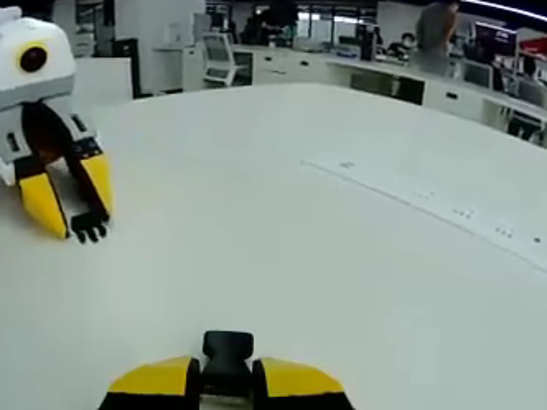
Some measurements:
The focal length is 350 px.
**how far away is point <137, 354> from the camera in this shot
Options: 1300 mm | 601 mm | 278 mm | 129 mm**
129 mm

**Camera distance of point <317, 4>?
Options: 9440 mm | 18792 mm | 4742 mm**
4742 mm

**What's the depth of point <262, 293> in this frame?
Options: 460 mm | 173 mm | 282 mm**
173 mm

